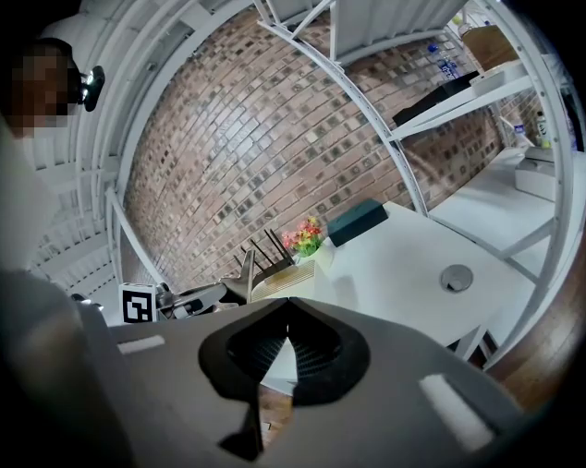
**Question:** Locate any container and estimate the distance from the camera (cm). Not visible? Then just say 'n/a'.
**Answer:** [286, 279], 33.8 cm

